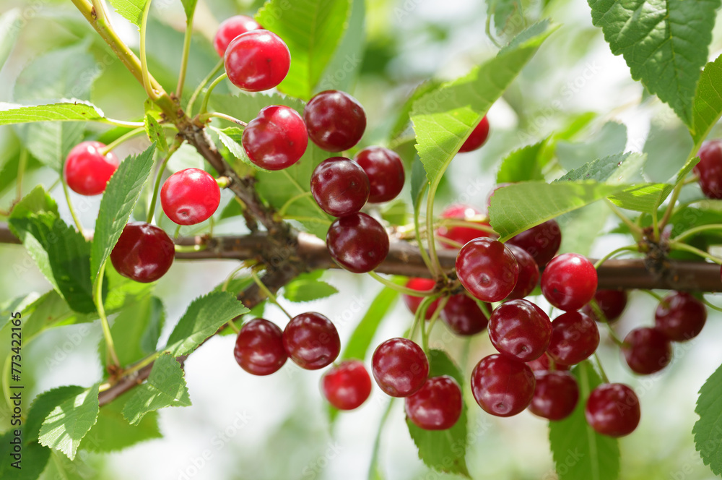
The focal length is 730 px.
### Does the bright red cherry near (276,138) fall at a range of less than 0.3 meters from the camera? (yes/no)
yes

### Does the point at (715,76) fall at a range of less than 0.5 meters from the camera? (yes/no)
yes

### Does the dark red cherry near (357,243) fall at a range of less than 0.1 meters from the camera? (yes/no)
no

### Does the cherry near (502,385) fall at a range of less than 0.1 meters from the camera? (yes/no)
no

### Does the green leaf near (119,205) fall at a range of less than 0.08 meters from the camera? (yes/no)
no

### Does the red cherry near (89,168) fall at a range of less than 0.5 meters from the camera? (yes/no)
yes

